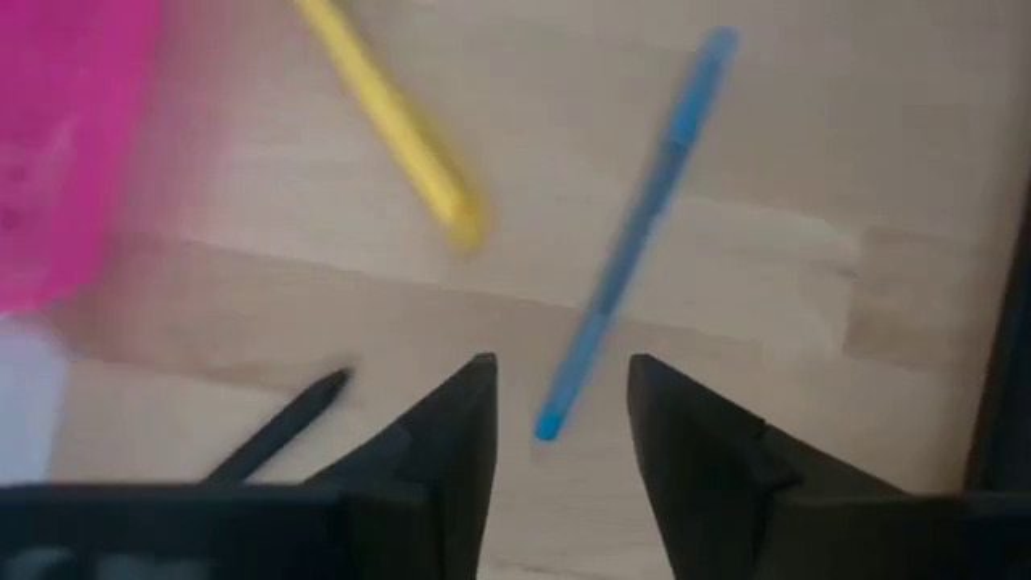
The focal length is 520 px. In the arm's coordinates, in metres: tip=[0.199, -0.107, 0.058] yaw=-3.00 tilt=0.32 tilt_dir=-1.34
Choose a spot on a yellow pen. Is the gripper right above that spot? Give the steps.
Yellow pen: pixel (395, 120)
Going straight down, the gripper lands at: (552, 330)
Error right in the image ≈ -0.052 m
Error up in the image ≈ 0.071 m
Image right, in the arm's axes = (cos(yaw), sin(yaw)) = (cos(-3.00), sin(-3.00)) = (-0.990, -0.141)
Image up, in the arm's axes = (-sin(yaw), cos(yaw)) = (0.141, -0.990)
Move = error right · image right + error up · image up = -0.052 · (-0.990, -0.141) + 0.071 · (0.141, -0.990) = (0.061, -0.063) m
New position = tip + move = (0.199, -0.107) + (0.061, -0.063) = (0.260, -0.170) m
Distance to move = √(0.061² + (-0.063)²) = 0.088 m
Lined up (within 0.02 m)? 0.088 ≥ 0.02, so no
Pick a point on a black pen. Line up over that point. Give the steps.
Black pen: pixel (284, 427)
Going straight down, the gripper lands at: (552, 330)
Error right in the image ≈ -0.094 m
Error up in the image ≈ -0.035 m
Image right, in the arm's axes = (cos(yaw), sin(yaw)) = (cos(-3.00), sin(-3.00)) = (-0.990, -0.141)
Image up, in the arm's axes = (-sin(yaw), cos(yaw)) = (0.141, -0.990)
Move = error right · image right + error up · image up = -0.094 · (-0.990, -0.141) + (-0.035) · (0.141, -0.990) = (0.088, 0.048) m
New position = tip + move = (0.199, -0.107) + (0.088, 0.048) = (0.287, -0.059) m
Distance to move = √(0.088² + 0.048²) = 0.100 m
Already lined up (within 0.02 m)? 0.100 ≥ 0.02, so no
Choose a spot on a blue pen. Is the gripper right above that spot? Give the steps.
Blue pen: pixel (611, 290)
Going straight down, the gripper lands at: (552, 330)
Error right in the image ≈ 0.020 m
Error up in the image ≈ 0.013 m
Image right, in the arm's axes = (cos(yaw), sin(yaw)) = (cos(-3.00), sin(-3.00)) = (-0.990, -0.141)
Image up, in the arm's axes = (-sin(yaw), cos(yaw)) = (0.141, -0.990)
Move = error right · image right + error up · image up = 0.020 · (-0.990, -0.141) + 0.013 · (0.141, -0.990) = (-0.018, -0.016) m
New position = tip + move = (0.199, -0.107) + (-0.018, -0.016) = (0.181, -0.123) m
Distance to move = √((-0.018)² + (-0.016)²) = 0.024 m
Lined up (within 0.02 m)? 0.024 ≥ 0.02, so no
